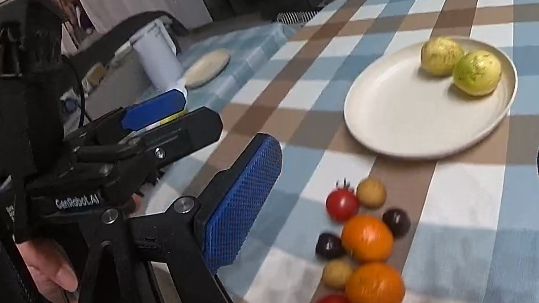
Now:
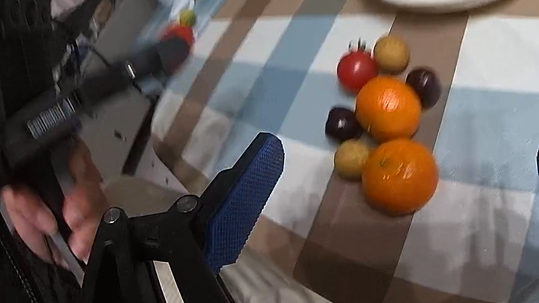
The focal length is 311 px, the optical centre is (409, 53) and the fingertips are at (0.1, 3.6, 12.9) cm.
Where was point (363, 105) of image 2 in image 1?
[347, 236]
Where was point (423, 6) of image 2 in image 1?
[398, 155]
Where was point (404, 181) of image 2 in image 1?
[378, 294]
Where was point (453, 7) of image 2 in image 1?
[423, 157]
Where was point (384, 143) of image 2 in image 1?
[363, 265]
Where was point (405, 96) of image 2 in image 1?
[381, 231]
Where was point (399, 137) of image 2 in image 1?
[375, 261]
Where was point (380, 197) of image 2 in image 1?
out of view
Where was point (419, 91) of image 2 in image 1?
[392, 227]
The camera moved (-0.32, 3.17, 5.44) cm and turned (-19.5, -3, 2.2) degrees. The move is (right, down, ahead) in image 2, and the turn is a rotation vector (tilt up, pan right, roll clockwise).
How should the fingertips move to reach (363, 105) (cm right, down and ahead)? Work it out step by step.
In image 1: (347, 236)
Lens distortion: too large to triangulate
Depth ≈ 17.6 cm
Right of the camera = (x - centre x) · depth / focal length = (363 - 409) · 17.6 / 311 = -2.6 cm
Down from the camera = (y - centre y) · depth / focal length = (105 - 53) · 17.6 / 311 = 2.9 cm
From the fingertips = (right, down, depth) - fingertips = (-2.6, 2.9, 17.6) - (0.1, 3.6, 12.9) = (-2.7, -0.7, 4.7) cm
Would closing now pinch that exact spot? no
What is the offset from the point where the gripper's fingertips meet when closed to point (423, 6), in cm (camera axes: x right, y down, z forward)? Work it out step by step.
In image 1: (398, 155)
Lens distortion: too large to triangulate
Depth ≈ 23.7 cm
Right of the camera = (x - centre x) · depth / focal length = (423 - 409) · 23.7 / 311 = 1.1 cm
Down from the camera = (y - centre y) · depth / focal length = (6 - 53) · 23.7 / 311 = -3.6 cm
From the fingertips = (right, down, depth) - fingertips = (1.1, -3.6, 23.7) - (0.1, 3.6, 12.9) = (1.0, -7.2, 10.8) cm
Would closing now pinch that exact spot? no
